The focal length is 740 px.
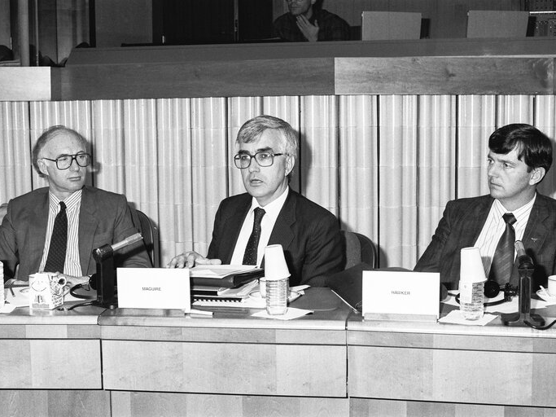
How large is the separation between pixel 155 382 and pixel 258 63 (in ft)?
7.14

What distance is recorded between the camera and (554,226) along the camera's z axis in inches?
110

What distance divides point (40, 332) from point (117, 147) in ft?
6.72

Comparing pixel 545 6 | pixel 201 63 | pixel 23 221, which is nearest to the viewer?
pixel 23 221

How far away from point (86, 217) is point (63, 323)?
110 centimetres

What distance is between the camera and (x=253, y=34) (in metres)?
5.15

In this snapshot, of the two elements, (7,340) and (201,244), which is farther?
(201,244)

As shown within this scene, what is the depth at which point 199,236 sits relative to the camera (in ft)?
13.4

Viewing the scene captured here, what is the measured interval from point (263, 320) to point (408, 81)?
2026mm

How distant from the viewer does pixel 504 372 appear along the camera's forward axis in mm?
1951

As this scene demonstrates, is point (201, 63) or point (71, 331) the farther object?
point (201, 63)

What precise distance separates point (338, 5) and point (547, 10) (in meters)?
2.14

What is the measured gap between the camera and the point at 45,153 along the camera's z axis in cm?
323

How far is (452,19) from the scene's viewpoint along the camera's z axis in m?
7.41

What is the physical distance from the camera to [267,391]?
6.76 ft

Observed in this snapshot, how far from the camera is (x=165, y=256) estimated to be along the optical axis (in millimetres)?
4138

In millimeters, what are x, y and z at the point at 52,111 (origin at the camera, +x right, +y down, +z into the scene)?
(-1250, -535, 4112)

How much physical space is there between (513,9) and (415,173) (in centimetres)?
375

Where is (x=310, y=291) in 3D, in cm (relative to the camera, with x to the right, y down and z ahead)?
(11, 28, 250)

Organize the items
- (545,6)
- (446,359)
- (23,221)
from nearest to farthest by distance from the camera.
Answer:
(446,359)
(23,221)
(545,6)

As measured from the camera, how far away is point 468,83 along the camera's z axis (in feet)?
12.2

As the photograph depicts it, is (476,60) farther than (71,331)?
Yes

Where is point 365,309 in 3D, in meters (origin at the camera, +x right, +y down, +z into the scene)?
(0.25, 0.29, 2.11)
